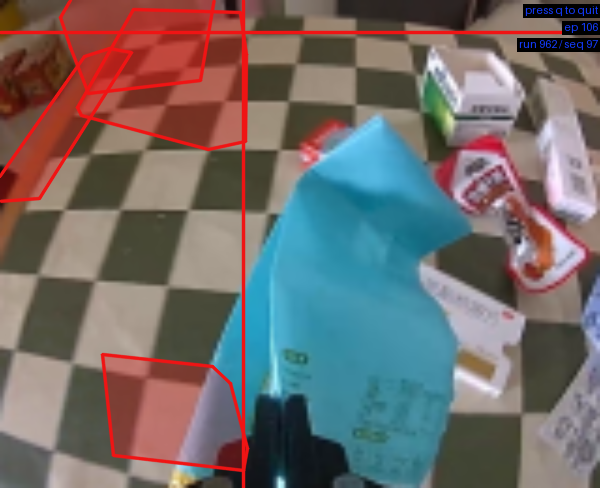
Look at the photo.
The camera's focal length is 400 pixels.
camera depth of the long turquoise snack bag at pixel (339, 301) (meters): 0.135
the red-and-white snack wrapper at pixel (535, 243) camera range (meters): 0.315
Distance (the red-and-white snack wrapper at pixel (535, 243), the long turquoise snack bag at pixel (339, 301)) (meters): 0.267
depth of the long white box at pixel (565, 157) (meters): 0.368
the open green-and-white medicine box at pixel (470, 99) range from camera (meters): 0.370
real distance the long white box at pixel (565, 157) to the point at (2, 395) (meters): 0.626
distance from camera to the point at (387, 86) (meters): 0.467
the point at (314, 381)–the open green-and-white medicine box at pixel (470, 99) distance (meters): 0.360
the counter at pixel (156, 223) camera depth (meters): 0.371
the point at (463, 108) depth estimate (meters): 0.378
